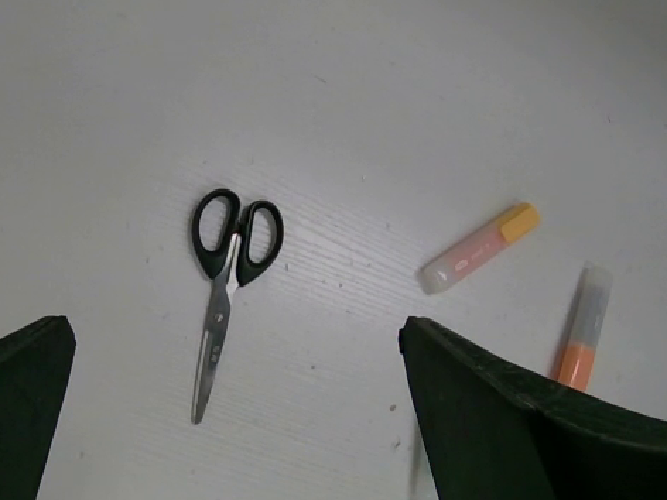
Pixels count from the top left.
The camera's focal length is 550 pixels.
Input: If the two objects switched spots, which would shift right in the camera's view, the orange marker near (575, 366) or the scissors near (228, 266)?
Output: the scissors
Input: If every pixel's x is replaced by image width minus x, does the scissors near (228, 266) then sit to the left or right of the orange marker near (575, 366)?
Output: right
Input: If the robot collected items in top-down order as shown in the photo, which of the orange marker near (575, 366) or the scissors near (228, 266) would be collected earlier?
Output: the scissors
